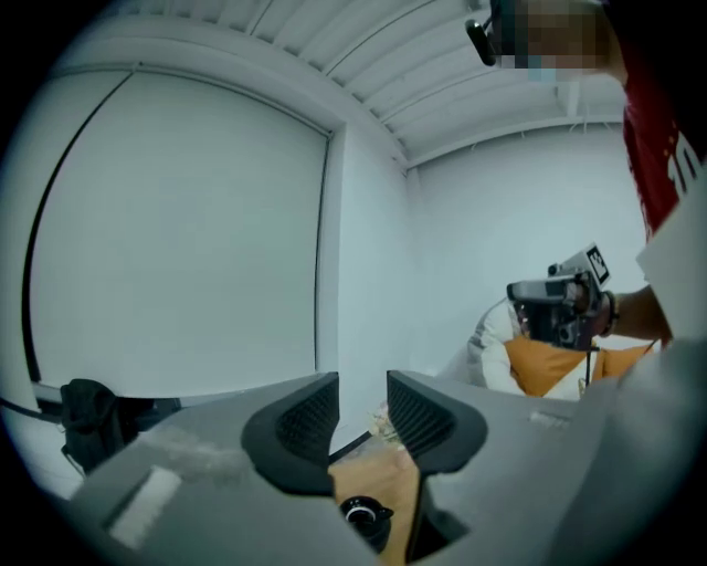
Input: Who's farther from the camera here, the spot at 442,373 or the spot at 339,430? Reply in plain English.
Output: The spot at 442,373 is more distant.
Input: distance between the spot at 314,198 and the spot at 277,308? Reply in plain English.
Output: Around 0.793 m, point to point.
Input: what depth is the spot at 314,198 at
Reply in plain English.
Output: 1.089 m, roughly.
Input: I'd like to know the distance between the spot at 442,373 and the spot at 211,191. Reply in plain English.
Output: The distance is about 2.217 m.
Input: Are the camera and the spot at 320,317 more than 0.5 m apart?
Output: yes
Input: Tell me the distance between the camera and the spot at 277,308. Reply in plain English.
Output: Approximately 0.878 m.
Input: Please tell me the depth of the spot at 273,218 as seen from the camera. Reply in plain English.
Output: Its depth is about 0.879 m.
